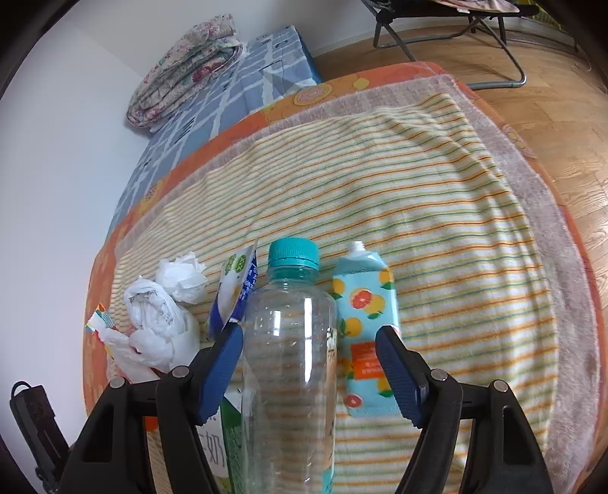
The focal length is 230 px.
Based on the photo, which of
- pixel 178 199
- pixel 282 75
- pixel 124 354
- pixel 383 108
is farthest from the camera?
pixel 282 75

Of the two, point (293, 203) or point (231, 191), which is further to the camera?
point (231, 191)

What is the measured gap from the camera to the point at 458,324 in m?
0.113

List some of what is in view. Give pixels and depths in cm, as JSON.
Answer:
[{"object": "blue-and-white wrapper", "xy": [238, 289], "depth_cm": 12.3}, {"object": "fruit-print pouch", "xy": [367, 327], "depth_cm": 13.0}, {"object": "blue checked mattress", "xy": [228, 95], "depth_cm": 52.3}, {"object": "teal cap", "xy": [294, 253], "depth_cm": 13.1}]

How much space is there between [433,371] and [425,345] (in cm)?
5.8

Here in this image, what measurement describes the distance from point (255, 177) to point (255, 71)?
592 mm

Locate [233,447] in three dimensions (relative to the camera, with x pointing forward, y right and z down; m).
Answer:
(0.109, -0.046, 0.115)

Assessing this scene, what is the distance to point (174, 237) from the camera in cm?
26.8

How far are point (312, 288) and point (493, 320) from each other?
4.35 inches

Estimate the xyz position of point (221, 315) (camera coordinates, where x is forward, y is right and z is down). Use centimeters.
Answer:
(12.1, -4.7, 2.8)

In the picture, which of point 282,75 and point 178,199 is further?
point 282,75

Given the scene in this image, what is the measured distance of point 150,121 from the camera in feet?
2.915

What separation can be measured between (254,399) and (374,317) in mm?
80

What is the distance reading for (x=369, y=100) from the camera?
0.202 meters

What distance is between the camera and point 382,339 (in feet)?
0.310

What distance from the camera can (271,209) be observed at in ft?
0.667

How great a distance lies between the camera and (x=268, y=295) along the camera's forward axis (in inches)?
4.44

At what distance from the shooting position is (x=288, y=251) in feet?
0.431
